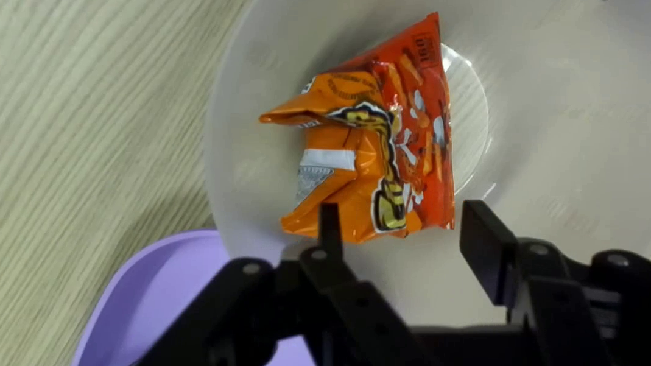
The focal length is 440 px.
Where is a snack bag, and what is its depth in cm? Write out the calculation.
Location: (375, 144)
Edges: (348, 61), (373, 238)
Apparent size = √((373 − 348)² + (238 − 61)²) = 179 px
True size ≈ 8.1 cm
Distance = focal length × true size / apparent size = 440 × 8.1 / 179 = 19.9 cm
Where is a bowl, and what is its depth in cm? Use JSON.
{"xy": [585, 150], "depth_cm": 24.0}
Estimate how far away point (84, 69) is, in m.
0.236
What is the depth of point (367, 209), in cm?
20.2
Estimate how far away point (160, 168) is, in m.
0.253
